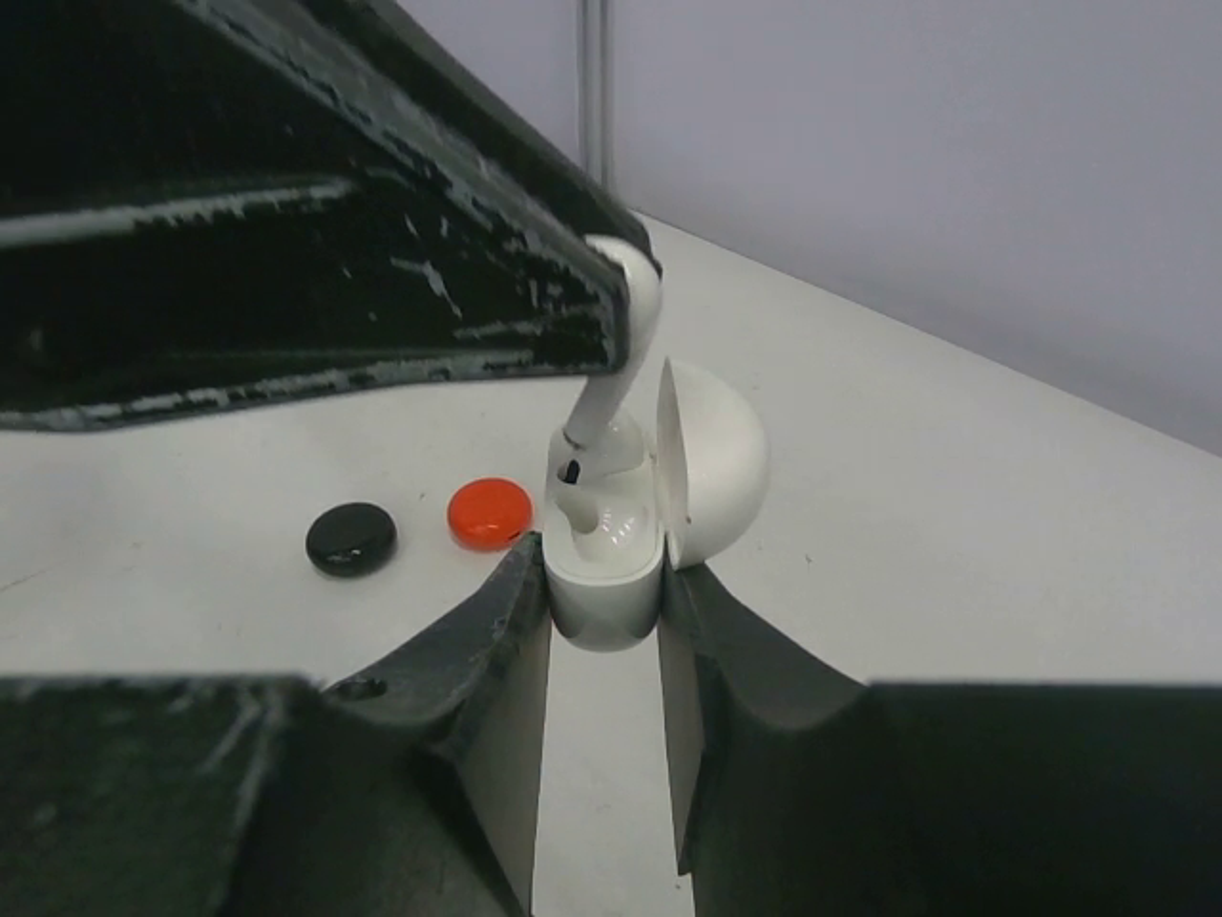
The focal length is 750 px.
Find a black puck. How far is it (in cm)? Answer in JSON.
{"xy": [350, 539], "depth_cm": 40.5}
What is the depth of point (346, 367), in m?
0.092
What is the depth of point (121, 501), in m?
0.453
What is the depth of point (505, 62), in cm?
75.1
